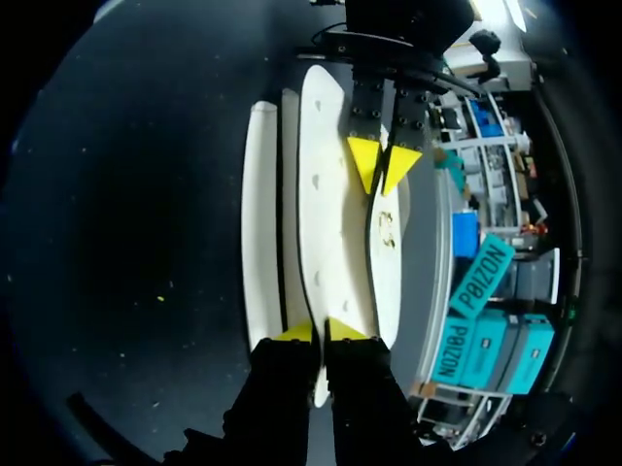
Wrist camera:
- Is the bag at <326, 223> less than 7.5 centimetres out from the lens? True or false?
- False
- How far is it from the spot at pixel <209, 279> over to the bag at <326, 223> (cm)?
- Just about 7.4 centimetres.
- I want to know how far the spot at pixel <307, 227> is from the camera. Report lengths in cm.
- About 9.9 centimetres.
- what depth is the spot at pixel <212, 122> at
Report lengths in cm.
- 10.0 centimetres from the camera.
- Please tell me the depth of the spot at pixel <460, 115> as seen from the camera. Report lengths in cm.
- It's roughly 216.2 centimetres from the lens.
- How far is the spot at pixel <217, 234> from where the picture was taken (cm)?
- 10.8 centimetres or so.
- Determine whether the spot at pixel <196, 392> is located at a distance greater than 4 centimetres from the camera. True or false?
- True
